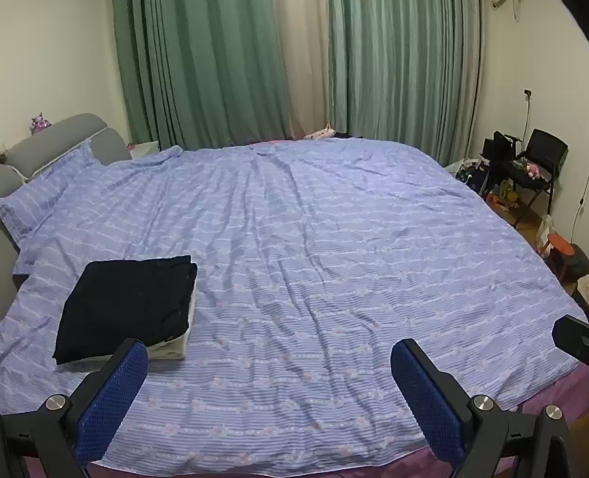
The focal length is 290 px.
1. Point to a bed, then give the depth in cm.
(321, 244), 83 centimetres
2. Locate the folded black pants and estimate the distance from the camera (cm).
(127, 306), 53 centimetres
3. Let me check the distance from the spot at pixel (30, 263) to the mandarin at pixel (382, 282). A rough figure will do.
I can't see the mandarin here.
